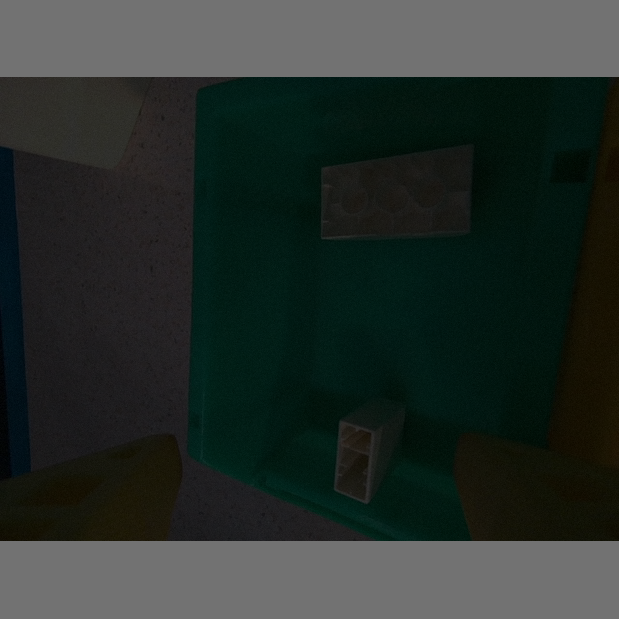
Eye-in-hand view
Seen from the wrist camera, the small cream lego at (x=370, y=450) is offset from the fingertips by 0.9 inches to the right.
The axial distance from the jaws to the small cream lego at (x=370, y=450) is 1.7 inches.
